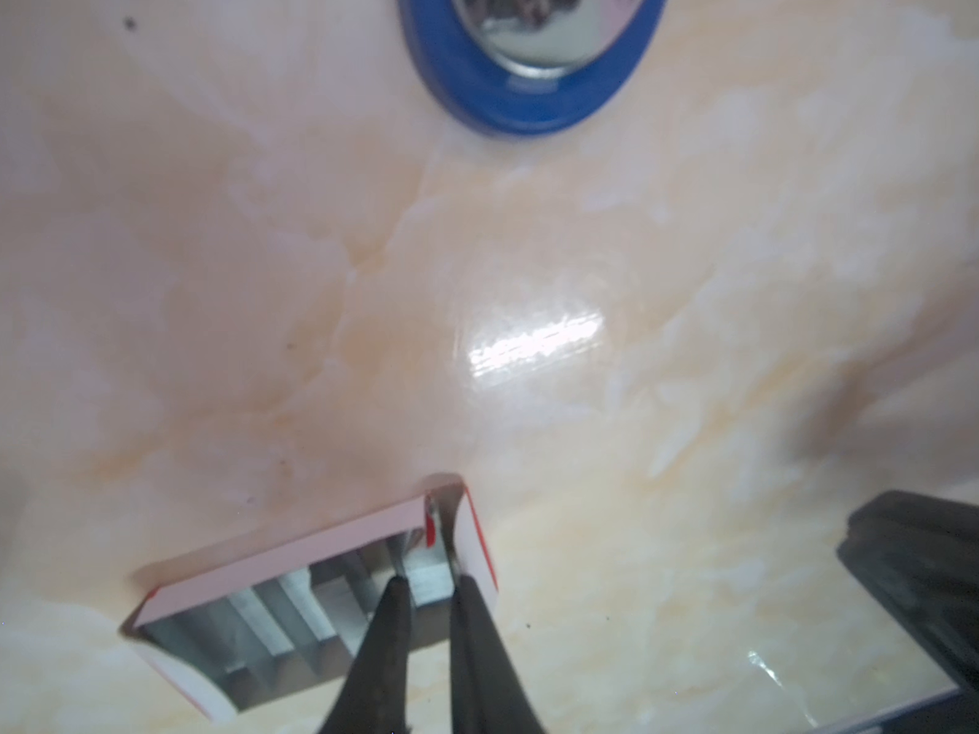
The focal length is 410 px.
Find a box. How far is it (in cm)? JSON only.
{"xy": [253, 630], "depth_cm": 9.7}
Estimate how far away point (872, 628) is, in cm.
15.9
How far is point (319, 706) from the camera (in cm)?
12.5
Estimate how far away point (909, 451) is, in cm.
11.7
